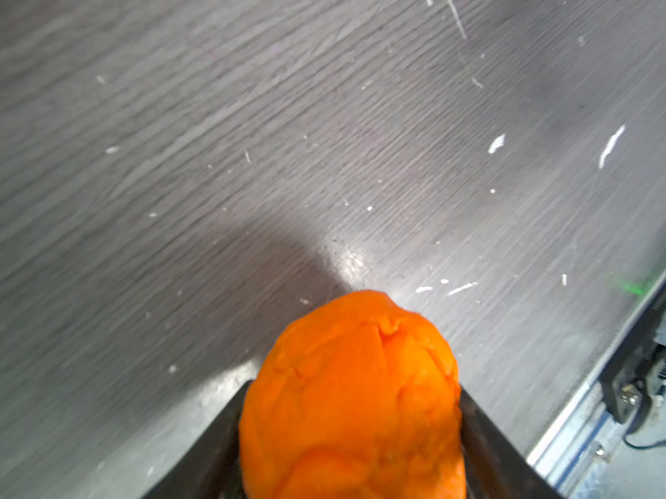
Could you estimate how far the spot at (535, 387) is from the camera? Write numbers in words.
twenty centimetres
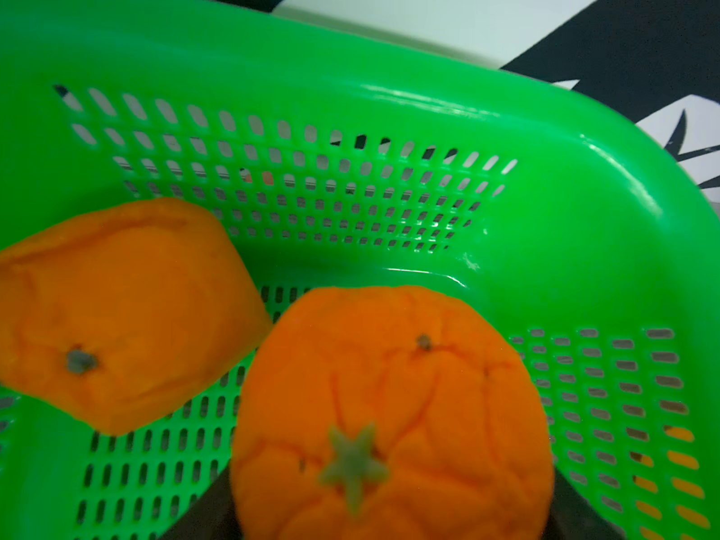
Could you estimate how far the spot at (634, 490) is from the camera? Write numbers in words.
ten centimetres
